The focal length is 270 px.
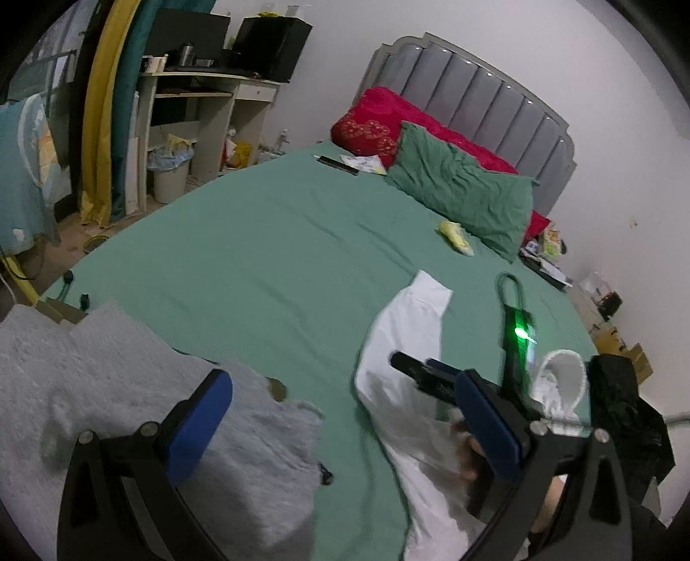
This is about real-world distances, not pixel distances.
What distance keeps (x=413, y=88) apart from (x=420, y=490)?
6.033 feet

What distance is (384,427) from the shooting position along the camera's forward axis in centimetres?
27.4

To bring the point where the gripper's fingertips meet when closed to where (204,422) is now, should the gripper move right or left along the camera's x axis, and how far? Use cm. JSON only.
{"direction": "left", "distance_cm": 5.4}

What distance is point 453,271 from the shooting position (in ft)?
2.091

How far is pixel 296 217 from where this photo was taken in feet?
1.760

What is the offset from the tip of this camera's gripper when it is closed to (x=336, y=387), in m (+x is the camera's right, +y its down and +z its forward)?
(-0.005, 0.075, 0.167)

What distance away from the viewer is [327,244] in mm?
504

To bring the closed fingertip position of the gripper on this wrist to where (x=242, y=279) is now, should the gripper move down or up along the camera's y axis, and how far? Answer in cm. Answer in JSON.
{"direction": "up", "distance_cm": 5.5}

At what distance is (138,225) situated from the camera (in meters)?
0.343

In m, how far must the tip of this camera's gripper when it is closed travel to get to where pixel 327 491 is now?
0.172

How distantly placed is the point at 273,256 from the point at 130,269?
0.233 m

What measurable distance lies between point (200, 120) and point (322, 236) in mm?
1422

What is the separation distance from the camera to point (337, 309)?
38.9cm

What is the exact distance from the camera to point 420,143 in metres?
1.013

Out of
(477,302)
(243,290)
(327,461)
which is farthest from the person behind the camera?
(477,302)

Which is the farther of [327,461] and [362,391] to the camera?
[362,391]

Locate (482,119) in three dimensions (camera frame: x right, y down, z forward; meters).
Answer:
(0.898, -1.107, 1.230)

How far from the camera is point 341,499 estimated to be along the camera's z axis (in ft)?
0.655

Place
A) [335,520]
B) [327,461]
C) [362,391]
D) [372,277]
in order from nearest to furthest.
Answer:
[335,520] < [327,461] < [362,391] < [372,277]

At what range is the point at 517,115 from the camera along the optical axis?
1.124 m

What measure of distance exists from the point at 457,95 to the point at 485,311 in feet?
4.841

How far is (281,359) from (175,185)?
130.2 centimetres

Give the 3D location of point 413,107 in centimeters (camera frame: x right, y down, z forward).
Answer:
(40.4, -103.9, 116.6)

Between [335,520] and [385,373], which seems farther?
[385,373]

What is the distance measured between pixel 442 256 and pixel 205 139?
4.924ft

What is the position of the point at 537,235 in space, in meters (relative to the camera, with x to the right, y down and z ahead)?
(1.076, -0.321, 1.137)

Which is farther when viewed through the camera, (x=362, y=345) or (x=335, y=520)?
(x=362, y=345)
